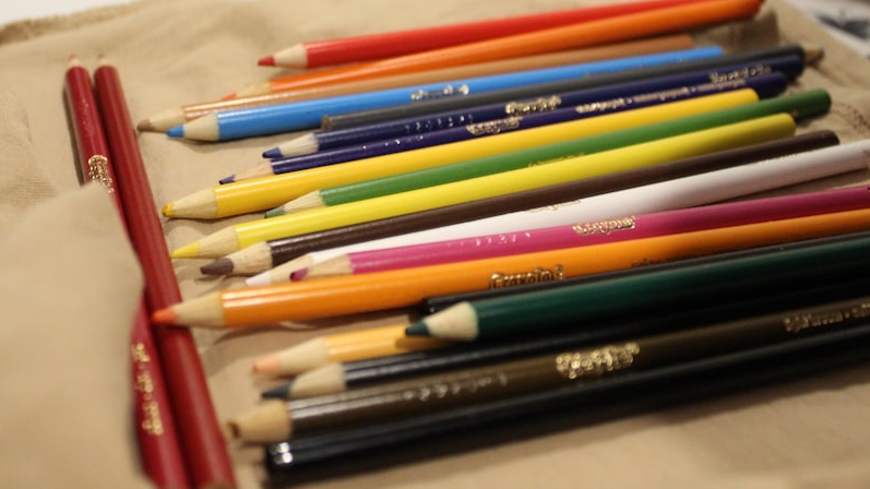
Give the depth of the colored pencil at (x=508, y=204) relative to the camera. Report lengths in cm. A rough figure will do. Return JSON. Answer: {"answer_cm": 30}
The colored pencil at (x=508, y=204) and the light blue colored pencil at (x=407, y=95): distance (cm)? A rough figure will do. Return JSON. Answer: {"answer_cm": 6}
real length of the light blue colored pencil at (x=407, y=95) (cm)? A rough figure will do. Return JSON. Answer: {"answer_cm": 16}
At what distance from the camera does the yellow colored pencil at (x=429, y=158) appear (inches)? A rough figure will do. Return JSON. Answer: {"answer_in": 12}
